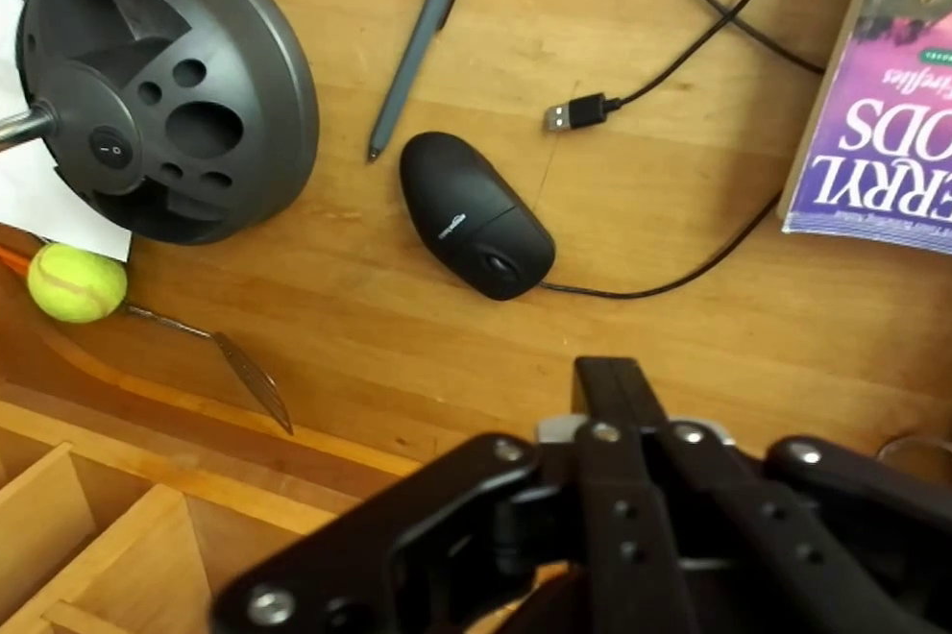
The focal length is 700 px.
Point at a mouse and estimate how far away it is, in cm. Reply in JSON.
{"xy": [474, 211], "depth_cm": 38.0}
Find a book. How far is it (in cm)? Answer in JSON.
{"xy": [941, 134], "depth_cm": 27.3}
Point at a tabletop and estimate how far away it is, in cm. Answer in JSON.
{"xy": [740, 336], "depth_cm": 39.2}
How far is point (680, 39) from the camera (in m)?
0.324
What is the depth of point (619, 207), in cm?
37.8
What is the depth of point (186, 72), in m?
0.356
